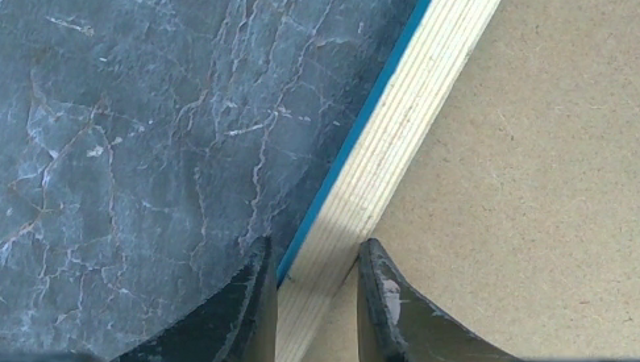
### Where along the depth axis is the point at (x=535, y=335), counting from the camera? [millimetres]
159 millimetres or so.

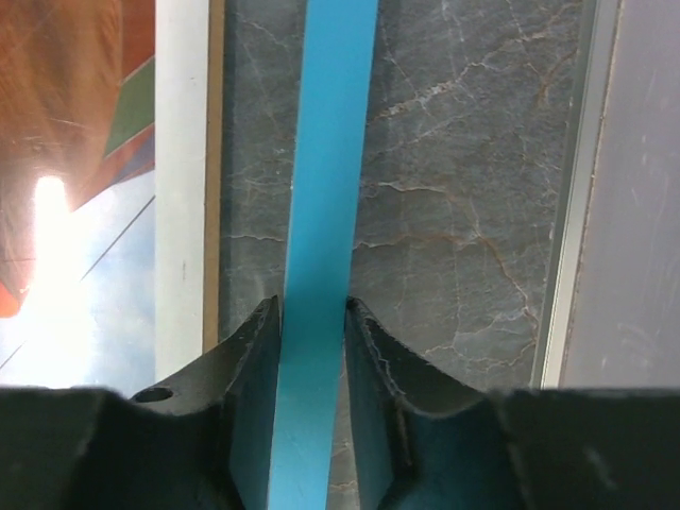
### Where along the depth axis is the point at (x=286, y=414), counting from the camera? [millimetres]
142 millimetres or so.

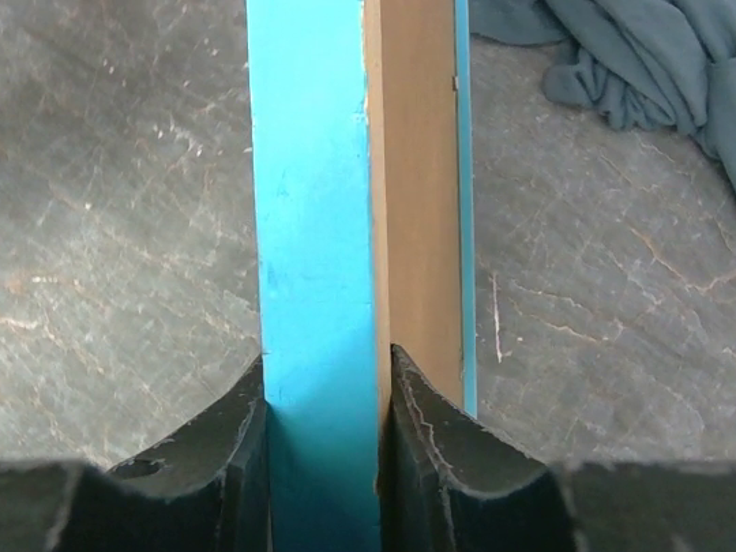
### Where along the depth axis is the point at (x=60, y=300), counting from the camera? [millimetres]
415 millimetres or so.

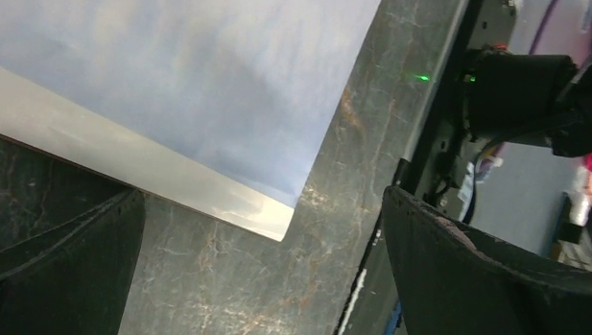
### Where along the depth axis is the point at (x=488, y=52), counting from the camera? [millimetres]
309 millimetres or so.

